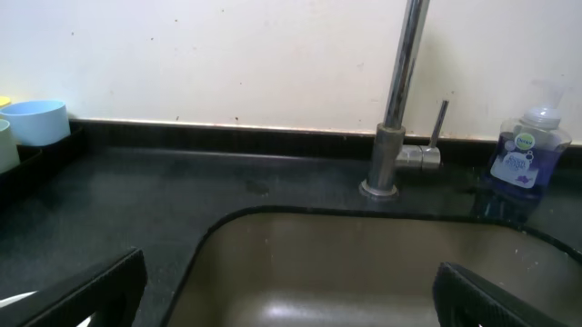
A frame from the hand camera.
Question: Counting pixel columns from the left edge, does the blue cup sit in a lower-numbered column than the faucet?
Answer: yes

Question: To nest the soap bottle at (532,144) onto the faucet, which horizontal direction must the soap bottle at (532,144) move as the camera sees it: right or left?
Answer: left

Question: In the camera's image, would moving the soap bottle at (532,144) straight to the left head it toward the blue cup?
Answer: yes

